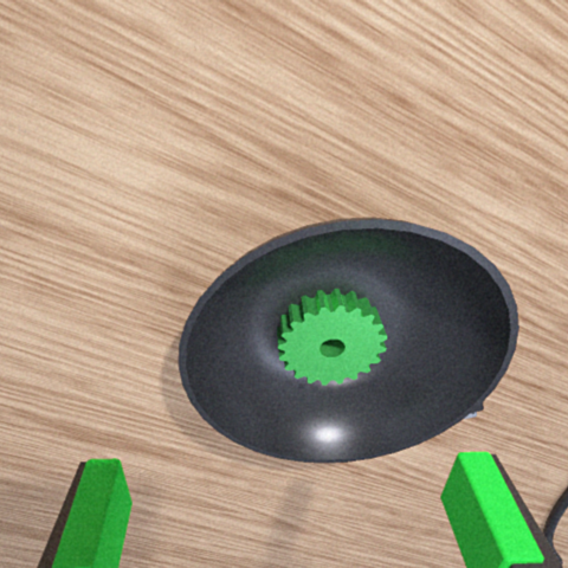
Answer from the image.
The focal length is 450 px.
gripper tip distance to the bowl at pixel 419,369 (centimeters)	11
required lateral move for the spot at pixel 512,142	right
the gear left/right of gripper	right
